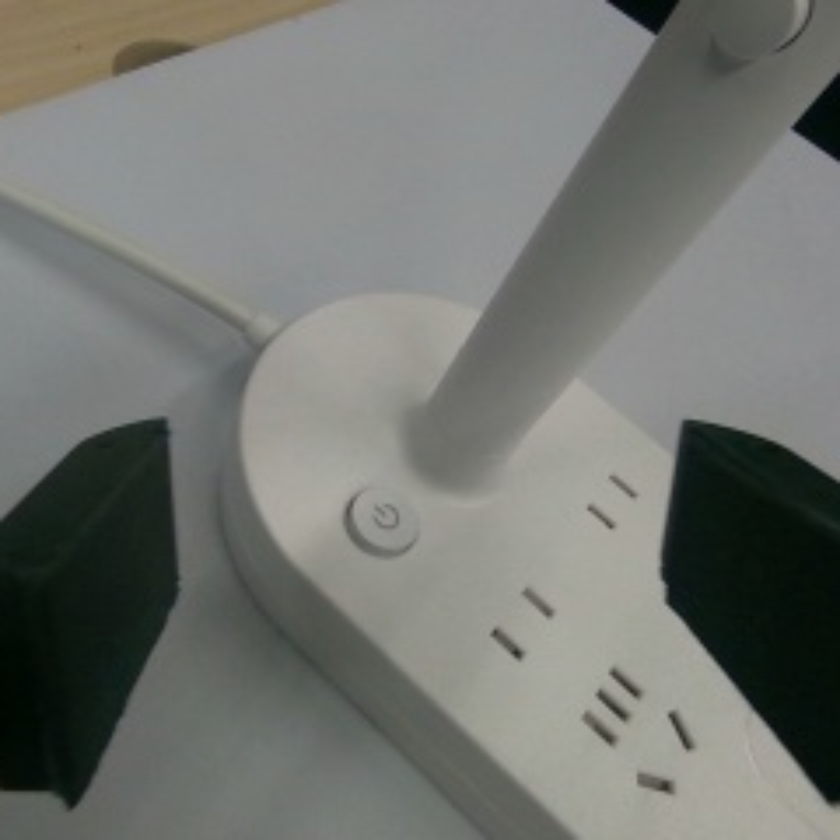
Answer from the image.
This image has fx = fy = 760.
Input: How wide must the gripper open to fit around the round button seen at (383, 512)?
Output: Close to 0.016 m.
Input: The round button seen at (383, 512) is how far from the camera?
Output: It's about 0.163 m away.
